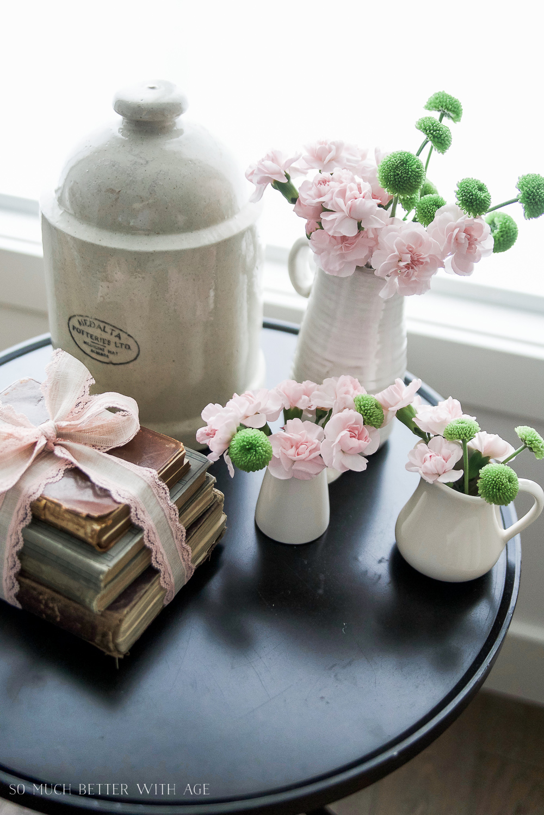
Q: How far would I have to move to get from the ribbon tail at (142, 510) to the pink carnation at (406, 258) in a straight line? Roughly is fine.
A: I get 27 cm.
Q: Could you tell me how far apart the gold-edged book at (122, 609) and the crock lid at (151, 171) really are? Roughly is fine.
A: Roughly 35 cm.
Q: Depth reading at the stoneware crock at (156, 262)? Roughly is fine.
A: 79 cm, roughly.
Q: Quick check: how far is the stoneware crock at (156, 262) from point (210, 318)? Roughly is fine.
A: Approximately 8 cm.
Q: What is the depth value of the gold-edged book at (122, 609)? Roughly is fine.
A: Around 70 cm.
